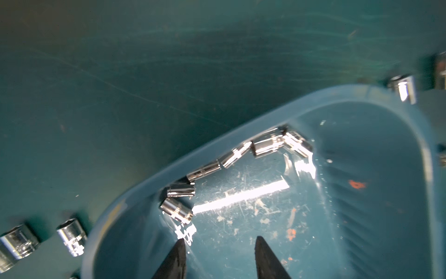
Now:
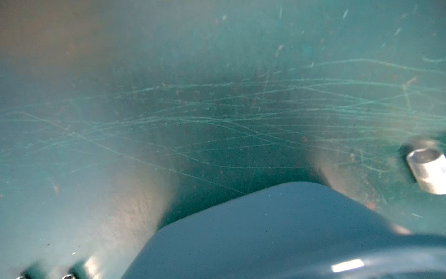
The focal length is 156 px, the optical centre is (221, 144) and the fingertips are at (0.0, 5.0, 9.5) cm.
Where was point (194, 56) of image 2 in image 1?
[189, 6]
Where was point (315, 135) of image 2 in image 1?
[288, 76]
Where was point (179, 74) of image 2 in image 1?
[178, 20]
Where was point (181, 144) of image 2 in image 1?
[180, 83]
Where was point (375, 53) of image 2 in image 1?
[326, 10]
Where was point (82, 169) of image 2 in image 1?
[89, 107]
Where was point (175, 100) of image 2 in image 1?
[175, 42]
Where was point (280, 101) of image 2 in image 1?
[260, 46]
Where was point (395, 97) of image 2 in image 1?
[343, 45]
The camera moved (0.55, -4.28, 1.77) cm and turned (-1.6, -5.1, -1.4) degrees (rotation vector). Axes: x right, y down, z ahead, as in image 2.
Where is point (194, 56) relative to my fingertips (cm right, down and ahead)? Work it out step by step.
Same point in image 1: (189, 6)
Lens distortion: small, but non-square pixels can throw off triangulation
Depth ~ 7.7 cm
Right of the camera ~ -1.3 cm
Down from the camera ~ -4.1 cm
Offset = (right, down, depth) - fingertips = (-1.3, -4.1, 7.7) - (0.0, 5.0, 9.5) = (-1.3, -9.1, -1.8) cm
If I closed now, would that point be between the fingertips? no
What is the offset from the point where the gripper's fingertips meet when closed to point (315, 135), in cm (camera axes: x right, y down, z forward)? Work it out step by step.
Same point in image 1: (288, 76)
Lens distortion: small
Without the rotation = (288, 76) rotated by (1.6, 5.1, 1.4) degrees = (308, 69)
Parallax in y = 69 - 135 = -66 px
Pixels from centre = 69 - 144 = -75 px
Depth = (focal length * move down - pixels from centre * move ahead) / parallax = (156 * (-4.28) - (-75) * 1.77) / (-66) = (-667.68 - (-132.75)) / (-66) = -534.93 / (-66) = 8.1 cm
Right of the camera = (x - centre x) * depth / focal length = (315 - 221) * 8.1 / 156 = 4.9 cm
Down from the camera = (y - centre y) * depth / focal length = (135 - 144) * 8.1 / 156 = -0.5 cm
Offset = (right, down, depth) - fingertips = (4.9, -0.5, 8.1) - (0.0, 5.0, 9.5) = (4.9, -5.5, -1.4) cm
If I closed now, would that point be between the fingertips? no
